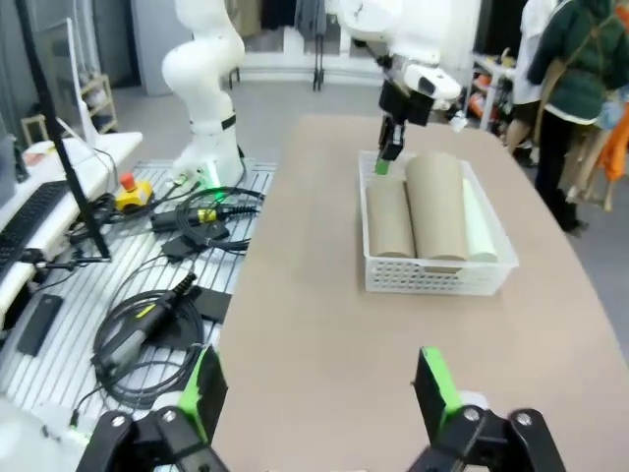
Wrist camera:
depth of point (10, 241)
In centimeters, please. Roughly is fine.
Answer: 64 cm
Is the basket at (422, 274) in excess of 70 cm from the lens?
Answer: no
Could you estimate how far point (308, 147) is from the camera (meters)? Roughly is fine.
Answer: 0.80 m
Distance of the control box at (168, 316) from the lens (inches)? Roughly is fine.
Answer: 23 in
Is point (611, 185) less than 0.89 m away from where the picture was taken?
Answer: no
